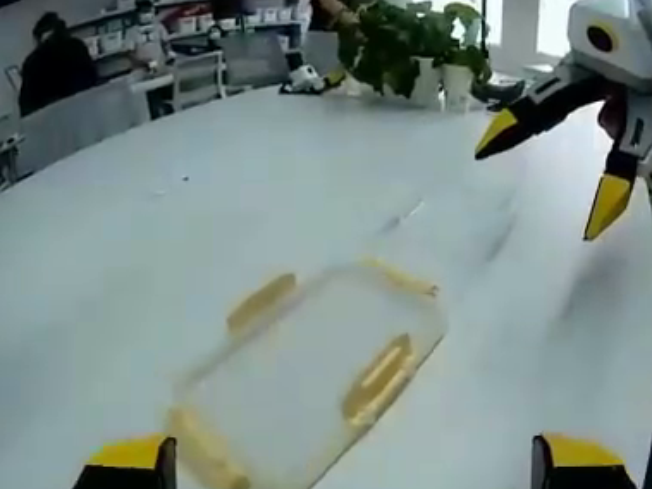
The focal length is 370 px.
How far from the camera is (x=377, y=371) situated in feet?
0.586

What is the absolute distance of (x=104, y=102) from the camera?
1089 millimetres

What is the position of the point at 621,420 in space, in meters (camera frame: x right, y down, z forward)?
(0.181, 0.108, 0.150)

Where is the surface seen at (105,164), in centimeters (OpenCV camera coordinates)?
(-48.3, -17.9, 67.8)

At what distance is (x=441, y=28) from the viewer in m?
0.692

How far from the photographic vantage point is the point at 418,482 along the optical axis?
0.151m

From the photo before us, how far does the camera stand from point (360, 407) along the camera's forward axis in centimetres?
17.4

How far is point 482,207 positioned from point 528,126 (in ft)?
0.471

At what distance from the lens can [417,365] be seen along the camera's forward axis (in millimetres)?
214

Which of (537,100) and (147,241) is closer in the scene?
(537,100)

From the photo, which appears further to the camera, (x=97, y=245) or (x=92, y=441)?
(x=97, y=245)

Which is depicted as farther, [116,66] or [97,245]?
[116,66]

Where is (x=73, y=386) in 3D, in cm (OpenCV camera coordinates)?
(-19.5, 10.0, 21.0)

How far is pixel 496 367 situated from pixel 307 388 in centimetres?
12.1

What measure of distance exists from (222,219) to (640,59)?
41.9 cm

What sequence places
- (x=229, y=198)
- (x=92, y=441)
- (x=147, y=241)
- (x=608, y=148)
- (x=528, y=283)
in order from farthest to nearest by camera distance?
(x=608, y=148)
(x=229, y=198)
(x=147, y=241)
(x=528, y=283)
(x=92, y=441)

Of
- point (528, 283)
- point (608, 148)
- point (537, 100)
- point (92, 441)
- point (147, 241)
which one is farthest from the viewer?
point (608, 148)

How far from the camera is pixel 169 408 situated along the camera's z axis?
0.198 metres

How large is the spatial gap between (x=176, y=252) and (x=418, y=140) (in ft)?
1.427

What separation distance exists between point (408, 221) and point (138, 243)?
0.295m

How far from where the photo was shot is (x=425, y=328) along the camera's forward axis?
23.9cm

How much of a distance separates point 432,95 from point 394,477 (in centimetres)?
82.4

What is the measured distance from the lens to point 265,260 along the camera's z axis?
322mm
